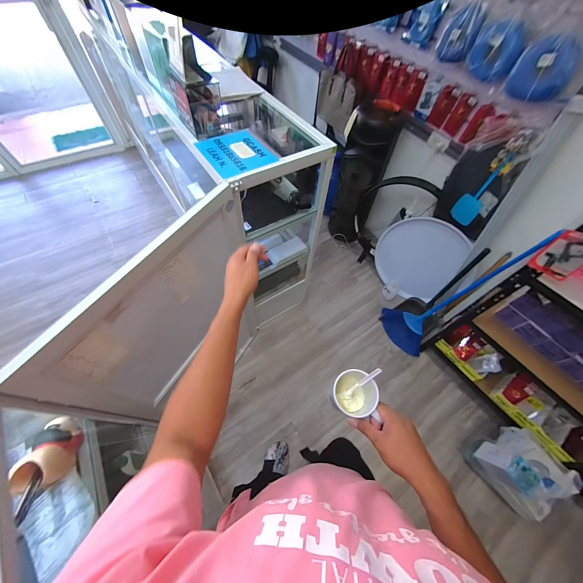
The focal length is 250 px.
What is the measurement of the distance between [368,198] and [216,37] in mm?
1709

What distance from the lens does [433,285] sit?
5.041 ft

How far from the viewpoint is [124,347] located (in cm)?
60.1

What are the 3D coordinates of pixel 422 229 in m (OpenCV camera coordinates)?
(0.784, -0.368, 1.472)

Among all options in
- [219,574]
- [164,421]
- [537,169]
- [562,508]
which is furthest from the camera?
[562,508]

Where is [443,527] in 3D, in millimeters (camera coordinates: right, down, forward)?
(207, 321, 335)

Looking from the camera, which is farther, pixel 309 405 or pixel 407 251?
pixel 407 251

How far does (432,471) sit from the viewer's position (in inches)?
14.44

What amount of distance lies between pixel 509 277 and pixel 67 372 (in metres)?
1.64

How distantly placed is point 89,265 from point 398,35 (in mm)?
2354

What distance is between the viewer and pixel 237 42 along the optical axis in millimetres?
1820

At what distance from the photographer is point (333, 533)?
20.8cm

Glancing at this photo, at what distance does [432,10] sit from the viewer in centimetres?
99.1

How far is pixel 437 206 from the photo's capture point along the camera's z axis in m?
1.40

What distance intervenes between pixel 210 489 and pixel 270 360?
64.8 centimetres

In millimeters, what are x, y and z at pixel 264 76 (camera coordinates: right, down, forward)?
(-228, -1799, 2060)

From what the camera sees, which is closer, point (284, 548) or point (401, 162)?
point (284, 548)

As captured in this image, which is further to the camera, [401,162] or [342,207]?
[342,207]

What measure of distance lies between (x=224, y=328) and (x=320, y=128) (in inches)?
76.47

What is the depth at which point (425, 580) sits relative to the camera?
7.35 inches

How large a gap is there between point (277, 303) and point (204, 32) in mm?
2157

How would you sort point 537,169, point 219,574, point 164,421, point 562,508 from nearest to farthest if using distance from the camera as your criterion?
point 219,574
point 164,421
point 537,169
point 562,508

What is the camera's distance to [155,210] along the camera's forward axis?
6.960 feet
